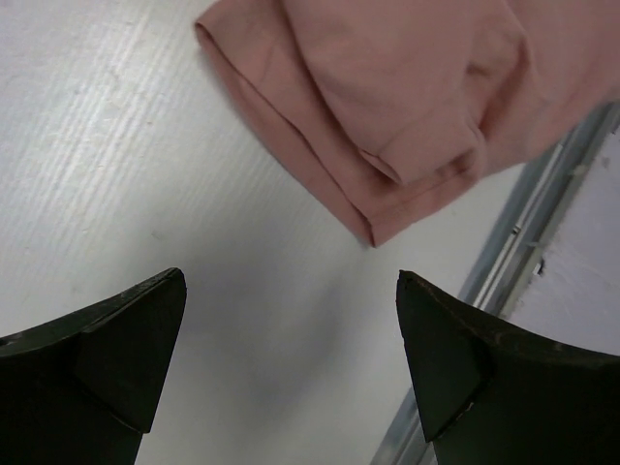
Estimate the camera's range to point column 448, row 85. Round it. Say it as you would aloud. nineteen centimetres
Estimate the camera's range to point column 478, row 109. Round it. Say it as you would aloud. twenty-two centimetres
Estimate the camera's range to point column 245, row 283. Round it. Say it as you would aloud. twenty-two centimetres
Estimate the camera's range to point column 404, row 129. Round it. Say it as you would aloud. nineteen centimetres
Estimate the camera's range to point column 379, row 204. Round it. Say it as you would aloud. twenty-three centimetres
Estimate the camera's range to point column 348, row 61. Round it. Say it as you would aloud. eighteen centimetres
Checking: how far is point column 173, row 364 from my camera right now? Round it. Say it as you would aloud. twenty-two centimetres
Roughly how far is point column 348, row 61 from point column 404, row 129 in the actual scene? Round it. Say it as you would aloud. four centimetres
